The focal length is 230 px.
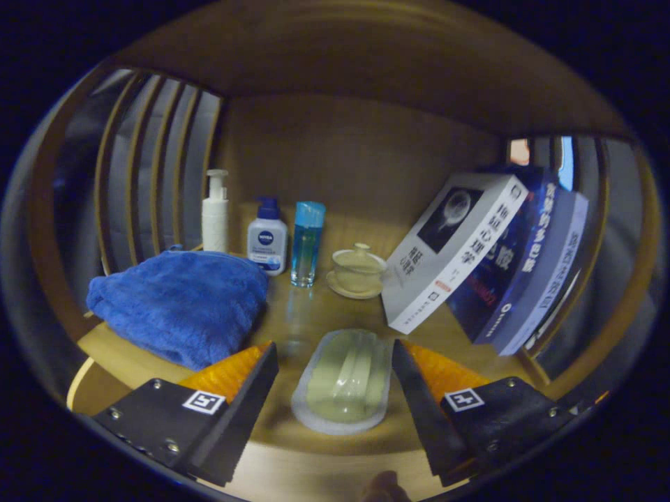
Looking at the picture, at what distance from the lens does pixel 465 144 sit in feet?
1.086

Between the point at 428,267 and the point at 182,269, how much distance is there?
10.91 inches

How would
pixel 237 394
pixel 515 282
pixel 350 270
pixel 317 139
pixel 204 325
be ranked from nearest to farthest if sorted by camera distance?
pixel 237 394, pixel 204 325, pixel 515 282, pixel 350 270, pixel 317 139

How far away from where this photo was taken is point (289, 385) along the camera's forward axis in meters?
0.159

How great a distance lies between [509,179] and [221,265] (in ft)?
1.101

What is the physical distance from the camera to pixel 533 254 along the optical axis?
18.7 cm

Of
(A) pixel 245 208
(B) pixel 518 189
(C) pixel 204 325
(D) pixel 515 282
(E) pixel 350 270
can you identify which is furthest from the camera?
(A) pixel 245 208

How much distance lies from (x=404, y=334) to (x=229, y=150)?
445 mm

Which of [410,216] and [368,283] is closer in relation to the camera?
[368,283]

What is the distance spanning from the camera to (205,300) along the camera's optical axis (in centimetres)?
17.2

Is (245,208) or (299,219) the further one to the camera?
(245,208)

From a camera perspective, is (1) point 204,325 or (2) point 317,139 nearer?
(1) point 204,325

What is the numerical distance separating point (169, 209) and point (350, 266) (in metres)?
0.300

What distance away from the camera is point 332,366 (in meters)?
0.138

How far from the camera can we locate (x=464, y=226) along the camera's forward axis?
0.227 m

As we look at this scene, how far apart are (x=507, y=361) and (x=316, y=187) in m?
0.418

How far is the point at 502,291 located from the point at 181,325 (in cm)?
32.9

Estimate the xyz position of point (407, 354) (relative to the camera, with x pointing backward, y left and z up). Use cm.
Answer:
(-12.0, -4.4, -7.1)

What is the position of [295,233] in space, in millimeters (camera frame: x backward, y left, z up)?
(-308, 54, 28)

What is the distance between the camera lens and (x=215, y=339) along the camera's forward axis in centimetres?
14.7

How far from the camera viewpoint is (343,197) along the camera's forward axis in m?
0.381

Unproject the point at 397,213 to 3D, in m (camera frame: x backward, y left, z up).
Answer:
(-0.384, -0.109, 0.075)

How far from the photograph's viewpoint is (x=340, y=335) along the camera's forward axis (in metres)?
0.168
